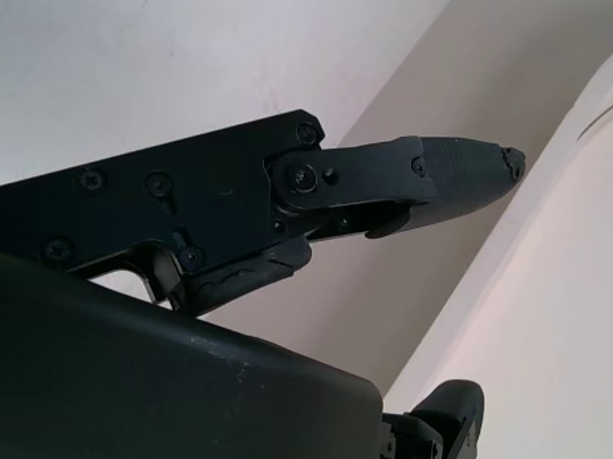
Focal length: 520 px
Is point (21, 27) out past 70 cm from the camera?

no

Can you measure point (527, 124) to point (264, 323)? [cm] Round it.

70

In this image, which is closer: point (32, 106) or point (264, 323)?

point (32, 106)

How far off is point (207, 126) from whoever took this picture? [cm] Round it.

48

Roughly how far is point (413, 247) from point (21, 27) in the actual scene? [cm] Round it.

86

Quick one: depth of point (366, 311)? [cm] Round it.

104

